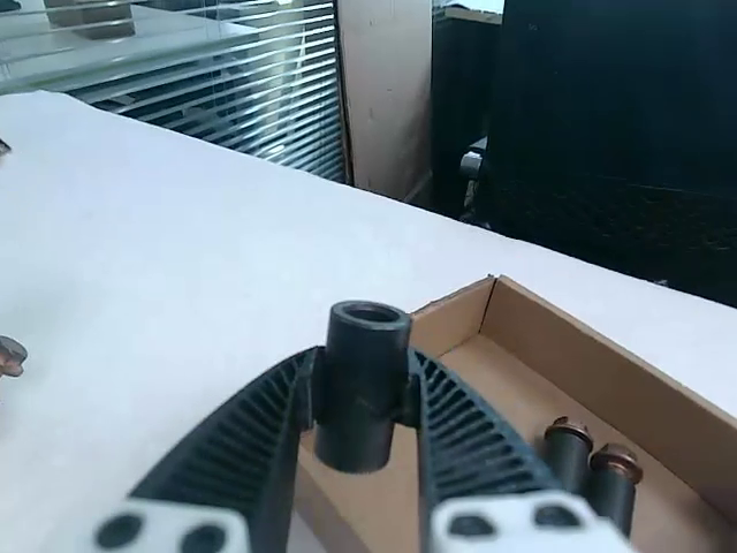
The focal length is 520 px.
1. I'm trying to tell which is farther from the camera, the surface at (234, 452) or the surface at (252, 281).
the surface at (252, 281)
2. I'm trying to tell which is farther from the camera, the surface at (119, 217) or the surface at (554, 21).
the surface at (554, 21)
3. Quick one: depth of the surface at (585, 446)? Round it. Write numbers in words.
twenty-one centimetres
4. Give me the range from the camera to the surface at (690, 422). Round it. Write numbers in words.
twenty-one centimetres
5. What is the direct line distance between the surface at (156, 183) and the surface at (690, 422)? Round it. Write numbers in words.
forty-two centimetres
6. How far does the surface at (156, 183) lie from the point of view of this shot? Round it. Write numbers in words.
forty-five centimetres
